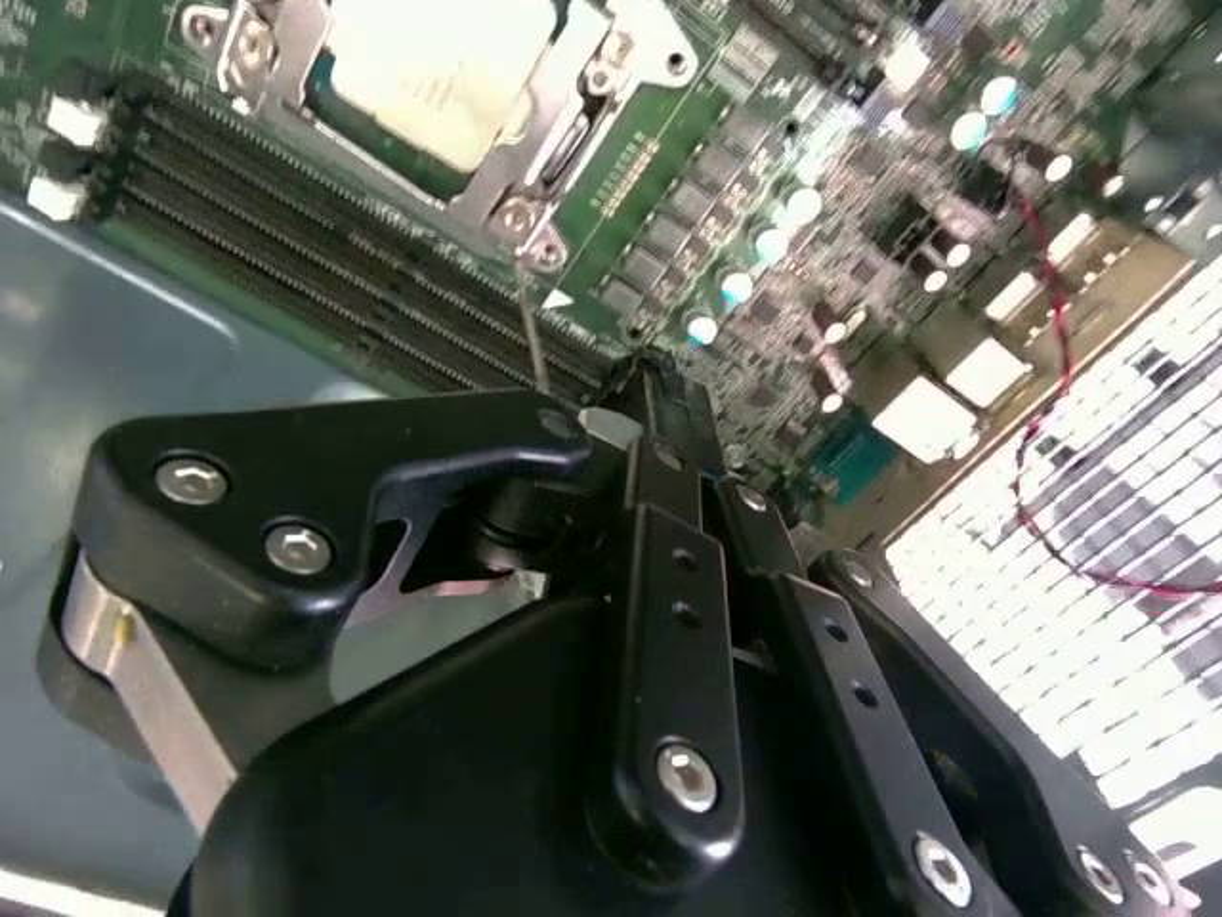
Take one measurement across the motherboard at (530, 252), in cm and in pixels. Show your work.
True size ≈ 26.0 cm
Edge pixels: (128, 252), (1125, 252)
Size in pixels = 1125 - 128 = 997 px
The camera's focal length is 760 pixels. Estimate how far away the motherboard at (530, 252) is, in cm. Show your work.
Distance = focal length × true size / size in pixels = 760 × 26.0 / 997 = 19.8 cm
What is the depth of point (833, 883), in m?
0.07
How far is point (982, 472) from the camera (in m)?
0.20
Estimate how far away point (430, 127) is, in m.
0.18
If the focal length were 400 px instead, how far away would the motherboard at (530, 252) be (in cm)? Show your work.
Distance = focal length × true size / size in pixels = 400 × 26.0 / 997 = 10.4 cm
